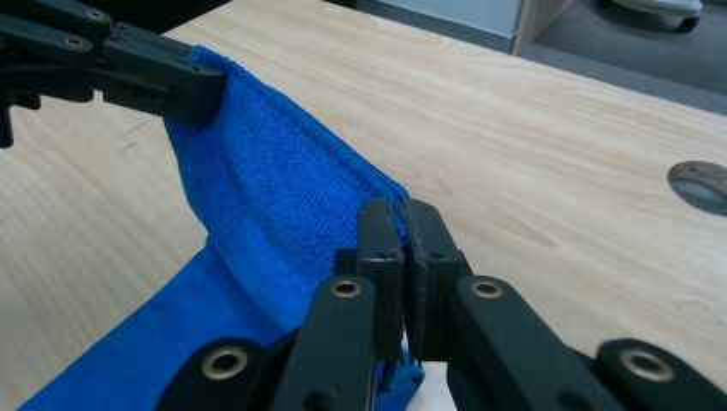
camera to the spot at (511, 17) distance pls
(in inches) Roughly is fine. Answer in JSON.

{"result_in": 52}

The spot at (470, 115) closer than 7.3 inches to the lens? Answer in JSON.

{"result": false}

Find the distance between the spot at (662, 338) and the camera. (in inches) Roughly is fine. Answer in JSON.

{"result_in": 7}

